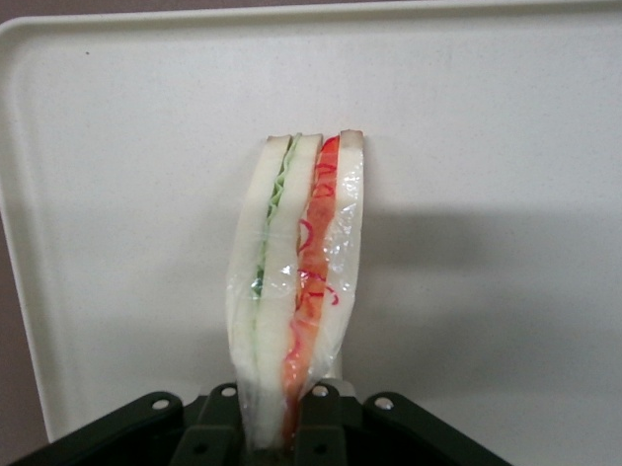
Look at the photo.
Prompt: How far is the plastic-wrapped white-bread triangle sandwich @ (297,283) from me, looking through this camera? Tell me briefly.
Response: Maybe 12.9 centimeters.

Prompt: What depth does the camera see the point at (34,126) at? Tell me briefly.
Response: It's roughly 20.4 centimeters from the lens.

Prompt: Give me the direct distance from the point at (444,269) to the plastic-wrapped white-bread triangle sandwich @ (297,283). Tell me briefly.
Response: ~10.5 centimeters

